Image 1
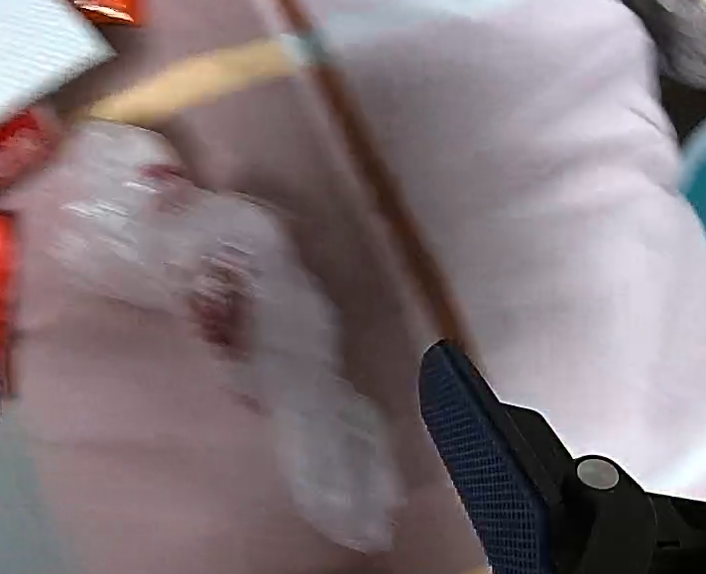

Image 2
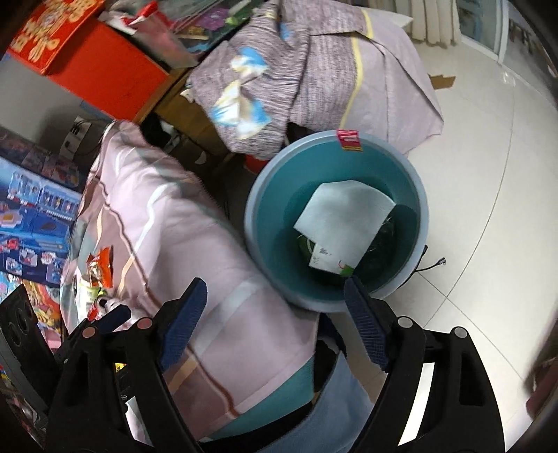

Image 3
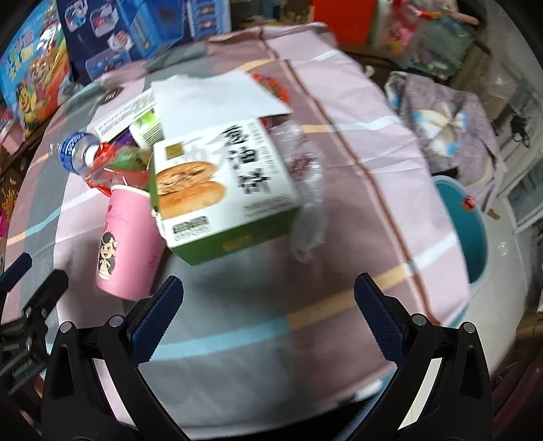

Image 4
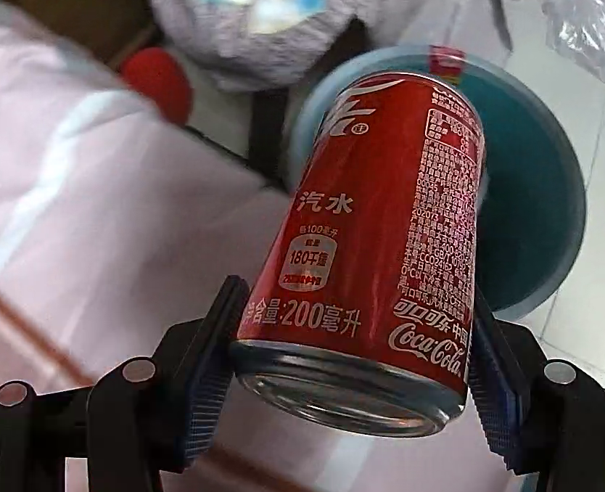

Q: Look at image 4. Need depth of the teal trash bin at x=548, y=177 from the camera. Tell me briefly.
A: 33.9 centimetres, roughly.
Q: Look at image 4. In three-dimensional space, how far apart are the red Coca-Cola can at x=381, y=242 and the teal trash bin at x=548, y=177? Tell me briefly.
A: Just about 32.0 centimetres.
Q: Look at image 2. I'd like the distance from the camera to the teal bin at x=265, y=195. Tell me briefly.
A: The teal bin at x=265, y=195 sits about 31.2 centimetres away.
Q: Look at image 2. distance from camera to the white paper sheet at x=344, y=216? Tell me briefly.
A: Maybe 34.6 centimetres.
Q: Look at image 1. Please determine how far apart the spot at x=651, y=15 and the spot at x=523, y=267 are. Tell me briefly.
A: ~25.0 centimetres
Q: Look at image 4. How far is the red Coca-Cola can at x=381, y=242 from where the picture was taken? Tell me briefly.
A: Close to 9.0 centimetres.
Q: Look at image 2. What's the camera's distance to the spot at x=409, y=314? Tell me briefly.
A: Estimated at 50.8 centimetres.
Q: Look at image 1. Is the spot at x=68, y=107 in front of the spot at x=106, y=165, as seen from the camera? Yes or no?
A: No.
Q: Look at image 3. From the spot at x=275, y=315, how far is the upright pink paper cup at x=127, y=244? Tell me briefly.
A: Estimated: 13.5 centimetres.
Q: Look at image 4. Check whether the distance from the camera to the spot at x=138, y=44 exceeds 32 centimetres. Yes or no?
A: Yes.
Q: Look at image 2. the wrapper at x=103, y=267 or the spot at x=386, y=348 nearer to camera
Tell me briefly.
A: The spot at x=386, y=348 is nearer the lens.
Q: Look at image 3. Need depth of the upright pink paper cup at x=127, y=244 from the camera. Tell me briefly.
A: Somewhere near 13.3 centimetres.
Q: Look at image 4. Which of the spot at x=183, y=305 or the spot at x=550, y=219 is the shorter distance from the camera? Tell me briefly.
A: The spot at x=183, y=305 is nearer.
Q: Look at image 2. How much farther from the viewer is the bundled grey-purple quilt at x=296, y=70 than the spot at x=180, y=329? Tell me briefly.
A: Close to 17.8 centimetres.
